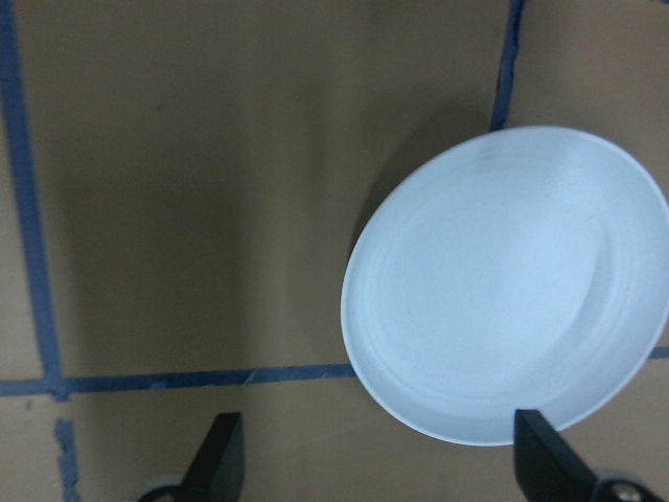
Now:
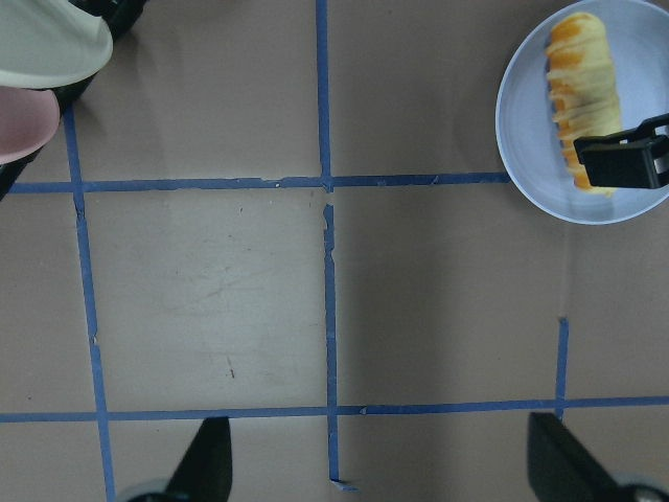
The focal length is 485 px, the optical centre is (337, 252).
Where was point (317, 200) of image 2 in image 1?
[39, 413]
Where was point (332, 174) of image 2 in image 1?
[66, 374]
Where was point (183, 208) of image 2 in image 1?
out of view
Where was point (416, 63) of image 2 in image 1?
[219, 198]
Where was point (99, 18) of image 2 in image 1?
out of view
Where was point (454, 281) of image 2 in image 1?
out of view
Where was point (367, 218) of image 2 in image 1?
[135, 435]
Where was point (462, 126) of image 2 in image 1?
[297, 298]
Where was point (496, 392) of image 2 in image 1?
out of view
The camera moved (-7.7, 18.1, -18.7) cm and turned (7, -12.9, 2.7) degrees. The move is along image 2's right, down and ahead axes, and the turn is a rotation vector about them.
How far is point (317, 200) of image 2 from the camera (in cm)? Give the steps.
In image 1: (39, 413)
Lens distortion: small
Corrected for the turn = (39, 413) rotated by (-7, 12.9, -2.7) degrees = (172, 472)
Parallax in y = 472 - 200 = 272 px
Pixels from centre = 472 - 252 = 220 px
Depth = (focal length * move down - pixels from centre * move ahead) / parallax = (485 * 18.1 - 220 * (-18.7)) / 272 = (8778.5 - (-4114)) / 272 = 12892.5 / 272 = 47.4 cm
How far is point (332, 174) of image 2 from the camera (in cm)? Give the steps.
In image 1: (66, 374)
Lens distortion: small
Corrected for the turn = (66, 374) rotated by (-7, 12.9, -2.7) degrees = (195, 435)
Parallax in y = 435 - 174 = 261 px
Pixels from centre = 435 - 252 = 183 px
Depth = (focal length * move down - pixels from centre * move ahead) / parallax = (485 * 18.1 - 183 * (-18.7)) / 261 = (8778.5 - (-3422.1)) / 261 = 12200.6 / 261 = 46.7 cm
